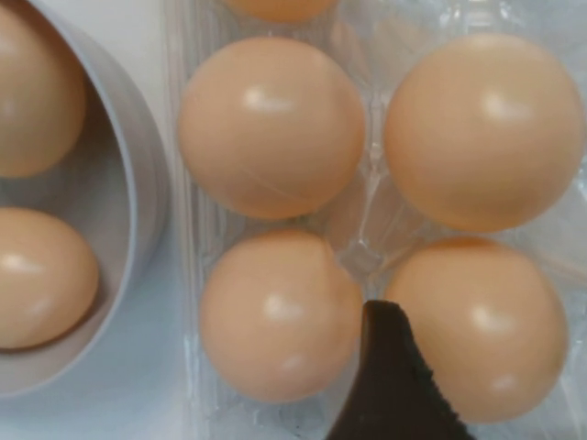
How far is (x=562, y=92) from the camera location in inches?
5.01

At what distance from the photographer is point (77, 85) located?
0.570ft

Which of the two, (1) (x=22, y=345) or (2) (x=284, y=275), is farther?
(1) (x=22, y=345)

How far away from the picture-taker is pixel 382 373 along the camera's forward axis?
0.085 meters

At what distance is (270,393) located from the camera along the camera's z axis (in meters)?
0.146

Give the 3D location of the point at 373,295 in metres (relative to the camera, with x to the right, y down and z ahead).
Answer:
(0.026, 0.023, 0.185)

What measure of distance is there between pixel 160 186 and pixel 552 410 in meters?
0.149

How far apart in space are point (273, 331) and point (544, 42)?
0.112 m

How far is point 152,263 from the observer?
0.208 m

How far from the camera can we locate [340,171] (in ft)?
0.475

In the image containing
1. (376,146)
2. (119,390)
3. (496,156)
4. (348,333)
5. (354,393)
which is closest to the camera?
(354,393)

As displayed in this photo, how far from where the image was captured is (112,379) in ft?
0.737

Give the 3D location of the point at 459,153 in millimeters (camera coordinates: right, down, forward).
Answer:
(37, -16, 126)

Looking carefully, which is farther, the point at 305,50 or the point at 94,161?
the point at 94,161

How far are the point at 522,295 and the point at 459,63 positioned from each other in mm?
57

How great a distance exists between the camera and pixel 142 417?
0.740 feet

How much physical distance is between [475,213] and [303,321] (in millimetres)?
50

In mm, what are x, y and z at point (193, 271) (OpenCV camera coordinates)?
(-38, 17, 205)

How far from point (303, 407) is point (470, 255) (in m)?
0.096

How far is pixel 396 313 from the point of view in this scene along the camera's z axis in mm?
106

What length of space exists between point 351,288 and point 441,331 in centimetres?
3.0

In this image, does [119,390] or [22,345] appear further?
[119,390]

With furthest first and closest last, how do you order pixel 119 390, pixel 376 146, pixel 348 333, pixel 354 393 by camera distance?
1. pixel 119 390
2. pixel 376 146
3. pixel 348 333
4. pixel 354 393
